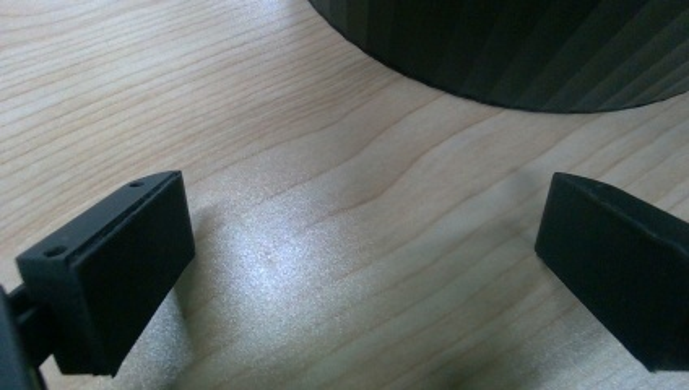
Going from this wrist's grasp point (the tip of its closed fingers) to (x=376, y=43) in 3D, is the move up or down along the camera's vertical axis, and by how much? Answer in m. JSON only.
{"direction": "up", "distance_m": 0.045}

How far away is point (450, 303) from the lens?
0.298 feet

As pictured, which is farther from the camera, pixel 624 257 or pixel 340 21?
pixel 340 21

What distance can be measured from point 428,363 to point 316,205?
1.95 inches

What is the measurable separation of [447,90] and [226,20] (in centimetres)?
8.2

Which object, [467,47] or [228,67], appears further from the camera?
[228,67]

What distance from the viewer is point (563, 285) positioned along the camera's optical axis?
9.3 centimetres

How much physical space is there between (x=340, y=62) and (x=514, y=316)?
9.4 cm

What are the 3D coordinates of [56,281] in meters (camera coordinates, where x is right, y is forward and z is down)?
(-0.043, 0.052, 0.013)

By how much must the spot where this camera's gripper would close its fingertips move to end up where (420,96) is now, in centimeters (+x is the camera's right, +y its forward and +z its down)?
(2.0, 0.8, -2.8)

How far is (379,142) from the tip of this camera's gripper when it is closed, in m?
0.013

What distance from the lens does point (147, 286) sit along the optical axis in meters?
0.068

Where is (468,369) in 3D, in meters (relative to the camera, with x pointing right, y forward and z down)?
(0.030, 0.085, 0.042)

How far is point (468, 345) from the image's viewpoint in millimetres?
87

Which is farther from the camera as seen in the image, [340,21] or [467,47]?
[340,21]

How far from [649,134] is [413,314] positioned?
97 millimetres

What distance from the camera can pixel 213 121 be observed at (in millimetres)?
110

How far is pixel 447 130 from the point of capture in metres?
0.111

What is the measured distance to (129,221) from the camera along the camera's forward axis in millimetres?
63

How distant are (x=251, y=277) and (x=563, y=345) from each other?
0.081 meters

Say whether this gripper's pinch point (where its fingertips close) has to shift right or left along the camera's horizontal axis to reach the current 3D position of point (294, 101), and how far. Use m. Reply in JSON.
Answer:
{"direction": "left", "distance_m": 0.021}

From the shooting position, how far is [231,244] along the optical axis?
0.095m

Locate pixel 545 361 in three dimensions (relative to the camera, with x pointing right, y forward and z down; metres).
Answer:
(0.049, 0.086, 0.041)

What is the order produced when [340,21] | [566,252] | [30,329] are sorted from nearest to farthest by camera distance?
1. [30,329]
2. [566,252]
3. [340,21]

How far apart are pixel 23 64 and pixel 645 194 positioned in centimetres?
20.2

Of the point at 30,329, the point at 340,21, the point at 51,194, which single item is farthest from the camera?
the point at 340,21

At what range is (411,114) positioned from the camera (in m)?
0.113
